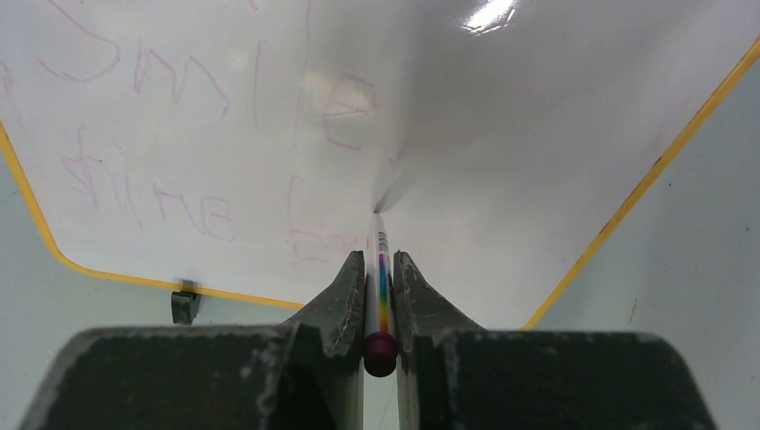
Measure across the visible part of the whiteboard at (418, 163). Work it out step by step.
Real size: about 35.0 cm
Edge pixels: (8, 163), (652, 163)
Size in pixels = 652 - 8 = 644 px
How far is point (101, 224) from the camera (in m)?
0.238
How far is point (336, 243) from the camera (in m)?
0.247
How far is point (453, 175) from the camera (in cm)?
21.1
